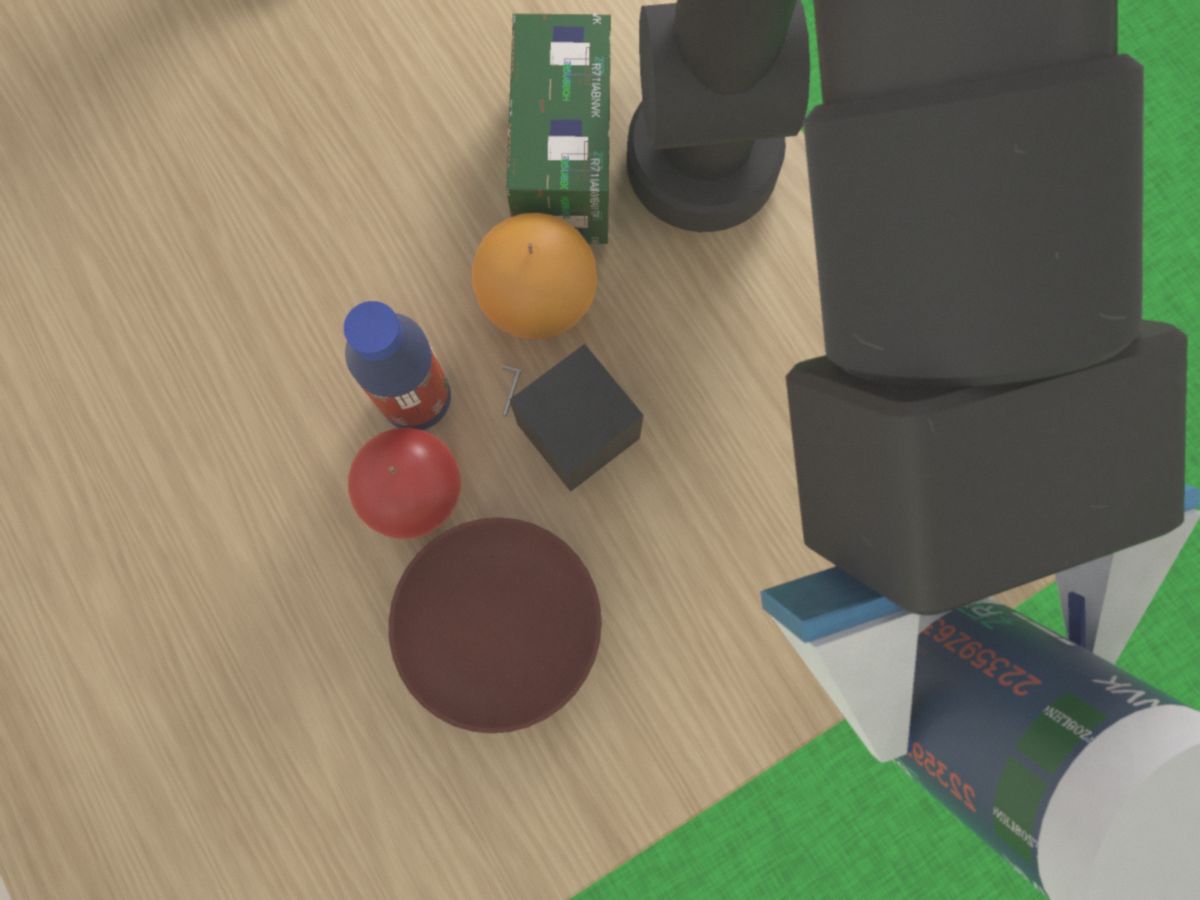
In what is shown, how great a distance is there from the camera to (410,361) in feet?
1.850

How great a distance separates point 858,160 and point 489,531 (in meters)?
0.443

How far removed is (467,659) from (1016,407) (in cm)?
46.1

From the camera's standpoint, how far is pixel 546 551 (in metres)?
0.625

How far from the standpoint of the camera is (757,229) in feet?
2.280

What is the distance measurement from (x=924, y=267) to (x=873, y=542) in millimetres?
66

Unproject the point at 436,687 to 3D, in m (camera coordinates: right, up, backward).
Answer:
(-0.100, -0.145, -0.607)

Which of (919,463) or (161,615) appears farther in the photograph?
(161,615)

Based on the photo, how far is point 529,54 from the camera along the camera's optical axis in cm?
64.0

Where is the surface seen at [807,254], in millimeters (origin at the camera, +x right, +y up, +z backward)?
(145, 136, -691)

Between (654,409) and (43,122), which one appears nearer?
(654,409)

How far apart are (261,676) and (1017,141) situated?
55.7 centimetres

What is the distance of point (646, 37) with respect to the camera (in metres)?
0.579

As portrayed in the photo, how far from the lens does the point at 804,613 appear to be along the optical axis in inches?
9.51

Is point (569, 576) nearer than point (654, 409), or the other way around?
point (569, 576)

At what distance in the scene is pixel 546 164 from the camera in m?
0.622

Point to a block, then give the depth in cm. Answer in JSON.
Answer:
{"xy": [577, 417], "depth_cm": 60.2}

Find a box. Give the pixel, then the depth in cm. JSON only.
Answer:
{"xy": [560, 120], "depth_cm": 62.9}

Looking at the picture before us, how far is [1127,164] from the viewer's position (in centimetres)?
20.7
